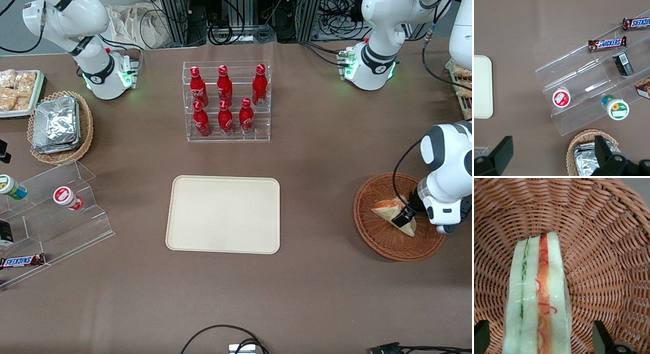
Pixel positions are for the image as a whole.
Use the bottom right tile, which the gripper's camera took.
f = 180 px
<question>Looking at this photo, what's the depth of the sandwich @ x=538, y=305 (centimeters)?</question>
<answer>14.4</answer>
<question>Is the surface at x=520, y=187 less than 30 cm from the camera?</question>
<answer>yes</answer>
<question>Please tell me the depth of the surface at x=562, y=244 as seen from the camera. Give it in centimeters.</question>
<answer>21.4</answer>
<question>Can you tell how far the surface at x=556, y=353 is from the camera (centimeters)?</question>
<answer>12.6</answer>
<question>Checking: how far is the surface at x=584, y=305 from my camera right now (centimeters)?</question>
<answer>22.7</answer>
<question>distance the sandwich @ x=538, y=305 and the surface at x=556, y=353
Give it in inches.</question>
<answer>1.5</answer>
